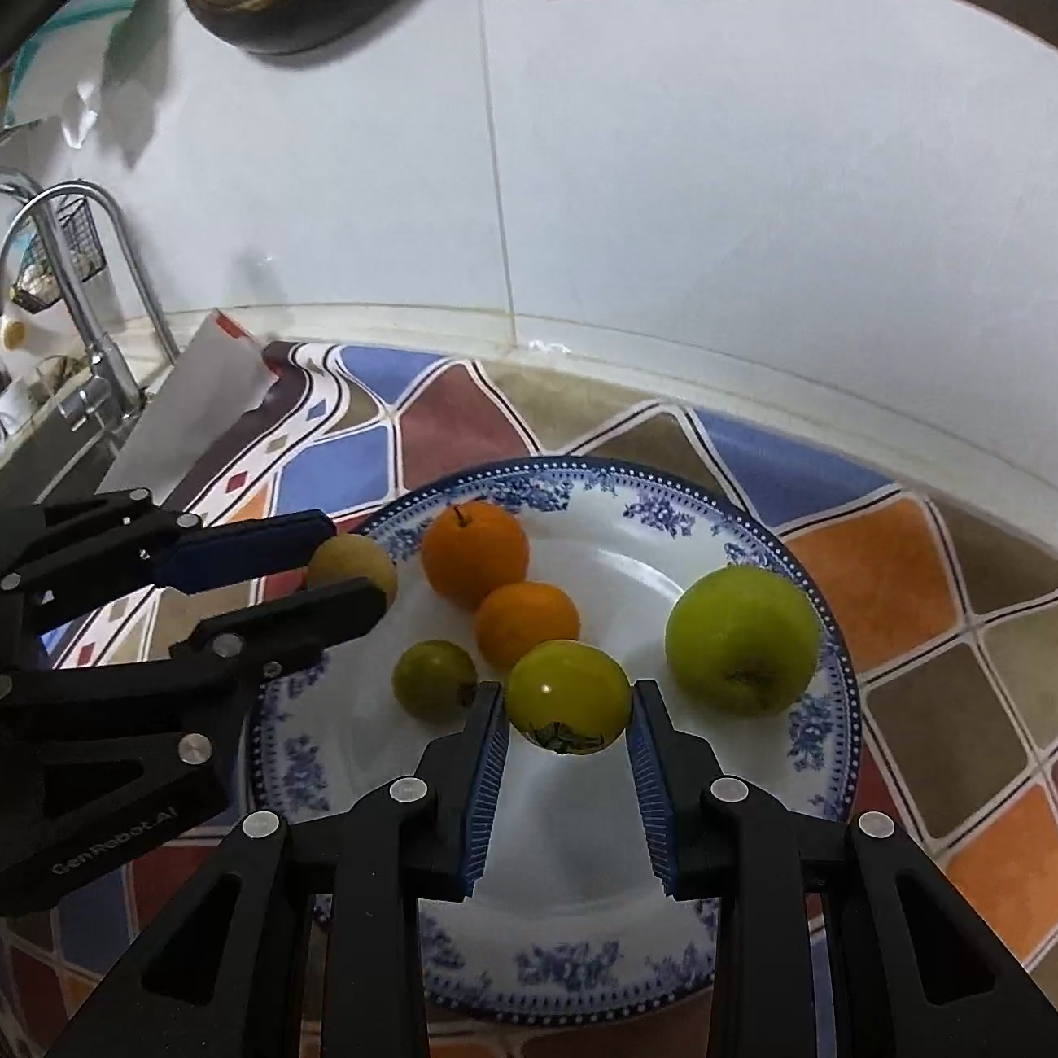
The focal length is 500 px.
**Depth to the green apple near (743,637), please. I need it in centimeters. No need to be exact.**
13 cm

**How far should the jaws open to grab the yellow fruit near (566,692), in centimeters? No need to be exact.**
3 cm

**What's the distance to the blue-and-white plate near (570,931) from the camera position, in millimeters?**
116 mm

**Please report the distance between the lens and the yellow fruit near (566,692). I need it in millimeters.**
108 mm

